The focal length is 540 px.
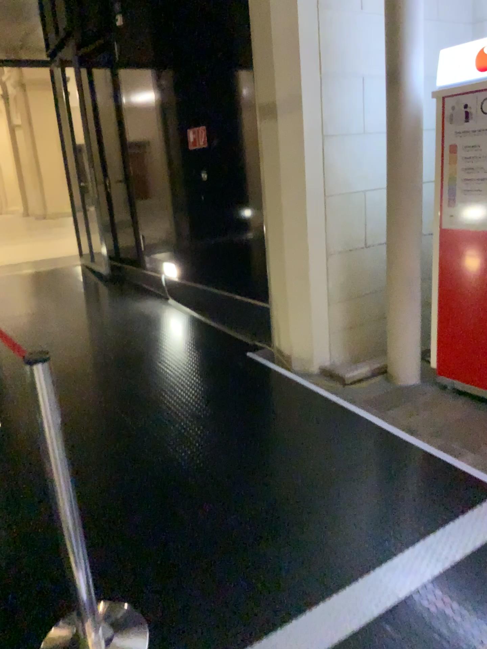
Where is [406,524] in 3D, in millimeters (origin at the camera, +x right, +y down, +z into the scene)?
(668, 847, 2215)

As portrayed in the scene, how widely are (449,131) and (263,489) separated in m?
2.21

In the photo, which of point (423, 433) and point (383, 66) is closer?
point (423, 433)

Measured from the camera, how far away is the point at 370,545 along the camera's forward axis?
2115 millimetres

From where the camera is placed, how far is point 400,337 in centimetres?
355

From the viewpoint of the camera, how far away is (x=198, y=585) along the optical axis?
77.5 inches

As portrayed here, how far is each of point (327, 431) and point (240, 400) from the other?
0.62m

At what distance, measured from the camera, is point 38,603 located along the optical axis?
1945 millimetres

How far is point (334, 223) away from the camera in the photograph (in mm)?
3805

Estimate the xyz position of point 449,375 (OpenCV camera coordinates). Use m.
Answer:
(1.33, 0.37, 3.50)

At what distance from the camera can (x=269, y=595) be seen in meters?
1.90

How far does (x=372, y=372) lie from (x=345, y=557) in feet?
6.61

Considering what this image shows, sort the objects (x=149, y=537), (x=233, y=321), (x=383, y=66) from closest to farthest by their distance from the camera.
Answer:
(x=149, y=537) < (x=383, y=66) < (x=233, y=321)

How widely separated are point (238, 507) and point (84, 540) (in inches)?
27.9

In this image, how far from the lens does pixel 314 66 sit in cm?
346

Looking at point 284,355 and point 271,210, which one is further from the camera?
point 284,355

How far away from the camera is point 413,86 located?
3164mm

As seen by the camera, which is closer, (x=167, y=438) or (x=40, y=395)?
(x=40, y=395)

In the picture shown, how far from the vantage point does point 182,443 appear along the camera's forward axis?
2.88 m

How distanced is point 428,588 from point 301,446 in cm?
102

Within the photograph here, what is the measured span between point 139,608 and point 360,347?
8.91 ft

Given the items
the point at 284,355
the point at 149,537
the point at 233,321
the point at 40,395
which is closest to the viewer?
the point at 40,395

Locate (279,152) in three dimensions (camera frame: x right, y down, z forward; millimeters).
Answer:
(241, -1087, 3566)
